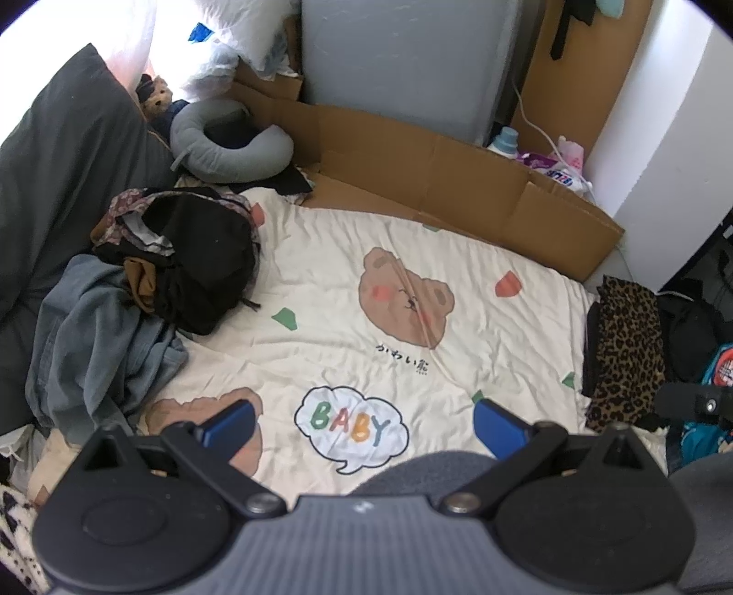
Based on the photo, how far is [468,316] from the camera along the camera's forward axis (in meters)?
0.62

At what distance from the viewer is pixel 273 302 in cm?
60.9

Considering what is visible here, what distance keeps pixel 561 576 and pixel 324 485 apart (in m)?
0.48

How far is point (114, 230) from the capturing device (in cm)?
48.0

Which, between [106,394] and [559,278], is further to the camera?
[559,278]

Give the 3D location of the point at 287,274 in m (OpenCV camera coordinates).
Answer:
(-0.152, -0.088, 0.639)

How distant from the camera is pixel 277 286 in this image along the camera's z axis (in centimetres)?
62.5

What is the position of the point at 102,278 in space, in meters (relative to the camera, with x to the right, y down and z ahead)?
(-0.452, -0.070, 0.447)

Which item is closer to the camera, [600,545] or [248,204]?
[600,545]

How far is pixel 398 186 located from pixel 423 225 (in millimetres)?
122

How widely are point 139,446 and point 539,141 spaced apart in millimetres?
912

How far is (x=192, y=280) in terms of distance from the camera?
0.49 meters

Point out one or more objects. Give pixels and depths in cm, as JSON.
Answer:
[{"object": "bear-print blanket", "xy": [412, 348], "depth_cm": 58.0}]

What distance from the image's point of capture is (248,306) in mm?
599

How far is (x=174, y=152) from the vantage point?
1.932 ft

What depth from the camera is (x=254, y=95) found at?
0.66 metres

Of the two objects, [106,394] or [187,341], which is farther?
[187,341]

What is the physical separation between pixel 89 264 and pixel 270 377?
0.40 m
